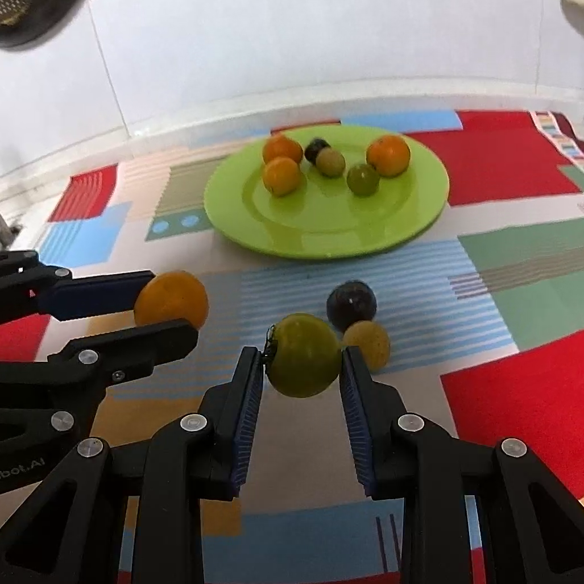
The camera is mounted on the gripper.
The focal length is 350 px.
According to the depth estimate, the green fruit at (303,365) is 10.6 cm from the camera.
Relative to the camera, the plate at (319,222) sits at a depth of 28.3 cm.
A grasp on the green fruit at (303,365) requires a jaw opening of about 2.3 cm.
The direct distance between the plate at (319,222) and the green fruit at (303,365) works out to 18.9 cm.
